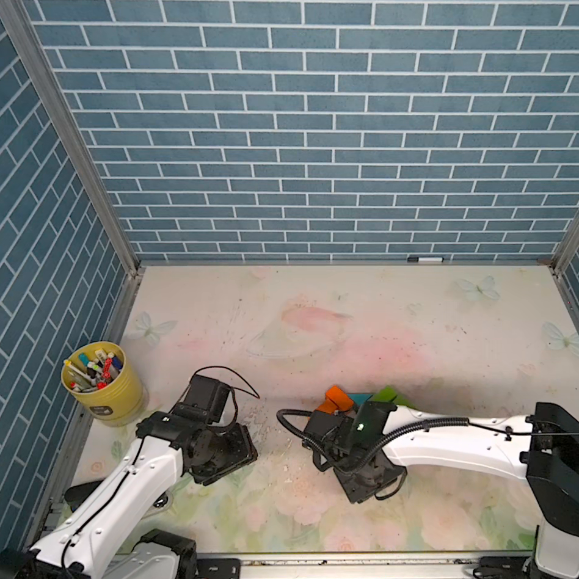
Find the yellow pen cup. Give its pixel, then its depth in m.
(99, 376), 0.900 m
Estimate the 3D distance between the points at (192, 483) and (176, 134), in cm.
72.7
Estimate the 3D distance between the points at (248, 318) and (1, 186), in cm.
55.6
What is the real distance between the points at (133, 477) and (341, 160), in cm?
77.9
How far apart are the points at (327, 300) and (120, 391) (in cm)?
52.3
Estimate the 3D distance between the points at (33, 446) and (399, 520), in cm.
70.8
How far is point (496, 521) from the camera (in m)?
0.822
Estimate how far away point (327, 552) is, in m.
0.794
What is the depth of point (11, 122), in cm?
81.1
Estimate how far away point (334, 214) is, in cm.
114.9
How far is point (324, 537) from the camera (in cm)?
80.1
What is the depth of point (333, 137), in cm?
98.1
